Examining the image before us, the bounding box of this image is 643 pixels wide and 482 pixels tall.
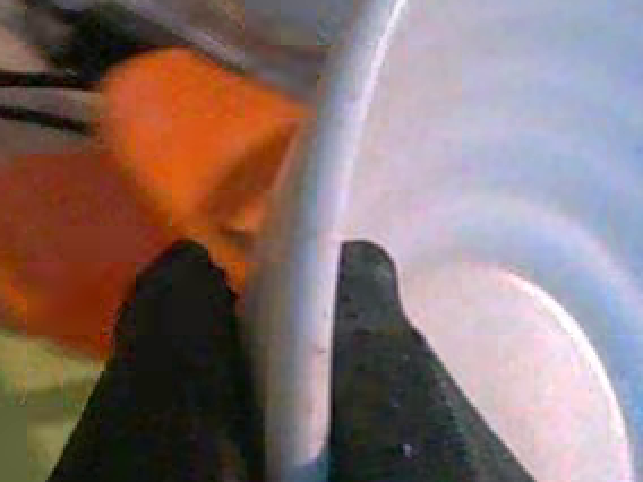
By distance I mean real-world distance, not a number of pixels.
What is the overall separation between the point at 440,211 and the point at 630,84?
38mm

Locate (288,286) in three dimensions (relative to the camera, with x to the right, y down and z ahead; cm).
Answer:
(-0.3, 0.3, 6.9)

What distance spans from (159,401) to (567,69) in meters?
0.104

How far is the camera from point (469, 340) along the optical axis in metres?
0.151

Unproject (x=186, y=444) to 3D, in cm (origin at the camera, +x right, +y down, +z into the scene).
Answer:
(-0.9, 1.4, 6.3)

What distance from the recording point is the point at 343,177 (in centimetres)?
7.0

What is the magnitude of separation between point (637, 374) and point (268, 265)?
0.119 m

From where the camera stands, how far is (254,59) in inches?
19.67

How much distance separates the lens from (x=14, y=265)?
0.919ft

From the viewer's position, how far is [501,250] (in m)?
0.158

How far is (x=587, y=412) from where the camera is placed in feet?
0.546

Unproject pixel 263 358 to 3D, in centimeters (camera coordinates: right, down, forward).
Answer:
(-0.5, 0.9, 6.9)

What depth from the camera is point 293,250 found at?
69 mm

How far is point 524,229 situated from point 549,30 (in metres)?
0.034

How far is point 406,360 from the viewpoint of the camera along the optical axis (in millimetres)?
71

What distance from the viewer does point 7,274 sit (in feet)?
0.905

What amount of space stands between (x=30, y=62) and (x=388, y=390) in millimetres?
423
